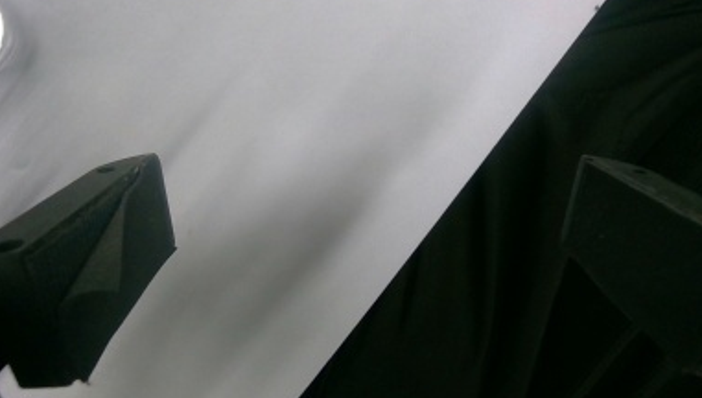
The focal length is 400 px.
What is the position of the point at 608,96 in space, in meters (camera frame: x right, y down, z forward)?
(0.139, -0.055, 0.213)

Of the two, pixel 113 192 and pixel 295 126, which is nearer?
pixel 113 192

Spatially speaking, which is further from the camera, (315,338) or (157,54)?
(315,338)

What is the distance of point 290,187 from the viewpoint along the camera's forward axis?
0.420 feet

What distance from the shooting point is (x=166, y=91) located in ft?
0.365

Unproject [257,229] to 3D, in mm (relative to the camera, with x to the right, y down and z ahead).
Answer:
(-30, 10, 128)

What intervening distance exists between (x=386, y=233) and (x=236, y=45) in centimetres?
7.8

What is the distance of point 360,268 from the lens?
0.142 m

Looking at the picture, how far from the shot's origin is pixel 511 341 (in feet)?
0.703

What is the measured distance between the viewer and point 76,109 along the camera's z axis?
0.105 metres

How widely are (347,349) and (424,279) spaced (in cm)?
5.1

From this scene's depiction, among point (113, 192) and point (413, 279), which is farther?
point (413, 279)

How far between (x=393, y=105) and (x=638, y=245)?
0.269 feet

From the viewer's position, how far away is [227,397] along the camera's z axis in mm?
136

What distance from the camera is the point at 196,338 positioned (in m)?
0.129

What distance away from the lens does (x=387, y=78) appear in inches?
5.14

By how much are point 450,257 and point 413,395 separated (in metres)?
0.070

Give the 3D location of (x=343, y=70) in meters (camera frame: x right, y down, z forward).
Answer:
(-0.002, -0.040, 0.126)

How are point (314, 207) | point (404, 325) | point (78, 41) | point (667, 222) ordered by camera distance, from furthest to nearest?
point (404, 325), point (314, 207), point (78, 41), point (667, 222)

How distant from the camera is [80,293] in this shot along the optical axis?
0.060 meters

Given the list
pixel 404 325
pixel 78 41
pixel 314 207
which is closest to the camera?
pixel 78 41

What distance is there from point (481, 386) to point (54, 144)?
0.695 ft
